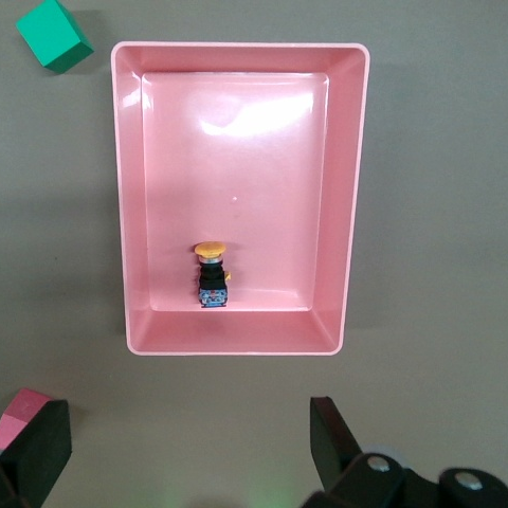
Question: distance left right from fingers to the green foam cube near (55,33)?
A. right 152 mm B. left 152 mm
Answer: B

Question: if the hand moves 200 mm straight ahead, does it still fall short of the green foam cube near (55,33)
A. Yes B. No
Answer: A

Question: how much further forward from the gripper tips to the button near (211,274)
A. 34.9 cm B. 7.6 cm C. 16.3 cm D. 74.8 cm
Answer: A

